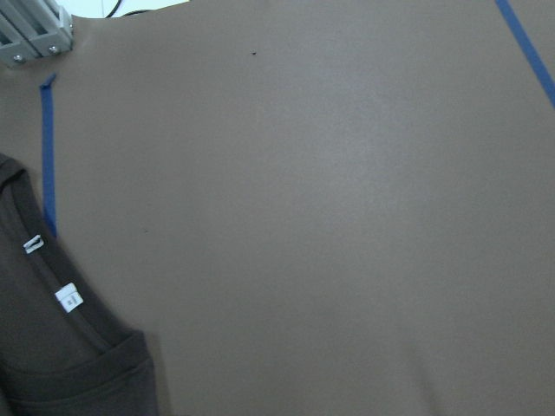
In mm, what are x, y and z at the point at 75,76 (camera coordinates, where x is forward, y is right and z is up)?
(358, -182, 116)

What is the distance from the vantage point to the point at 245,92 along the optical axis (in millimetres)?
336

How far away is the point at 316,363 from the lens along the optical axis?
0.843ft

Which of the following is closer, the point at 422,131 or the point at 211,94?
the point at 422,131

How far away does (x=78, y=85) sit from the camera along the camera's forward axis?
35.4 centimetres

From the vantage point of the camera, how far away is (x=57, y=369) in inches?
10.62

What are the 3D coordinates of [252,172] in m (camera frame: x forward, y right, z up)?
(0.309, -0.020, 0.026)

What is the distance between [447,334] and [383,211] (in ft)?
0.297

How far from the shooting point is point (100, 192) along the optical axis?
1.033ft

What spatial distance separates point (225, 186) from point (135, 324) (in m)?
0.117

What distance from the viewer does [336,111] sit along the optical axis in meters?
0.321

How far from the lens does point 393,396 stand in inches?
9.69

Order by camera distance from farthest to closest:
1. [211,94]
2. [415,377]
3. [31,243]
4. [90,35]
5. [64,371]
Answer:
[90,35] → [211,94] → [31,243] → [64,371] → [415,377]

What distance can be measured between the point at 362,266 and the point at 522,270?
105mm

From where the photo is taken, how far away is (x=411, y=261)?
0.900 ft

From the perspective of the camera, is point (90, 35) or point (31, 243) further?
point (90, 35)

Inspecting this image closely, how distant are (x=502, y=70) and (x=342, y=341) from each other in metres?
0.247

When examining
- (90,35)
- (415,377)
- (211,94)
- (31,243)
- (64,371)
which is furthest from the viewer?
(90,35)

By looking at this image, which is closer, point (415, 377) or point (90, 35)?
point (415, 377)

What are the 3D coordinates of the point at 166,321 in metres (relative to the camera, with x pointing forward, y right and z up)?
(0.275, -0.077, -0.079)

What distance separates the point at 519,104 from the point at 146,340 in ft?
1.067

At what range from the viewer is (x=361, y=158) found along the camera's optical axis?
30.5cm

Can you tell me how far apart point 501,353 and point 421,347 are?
49 mm
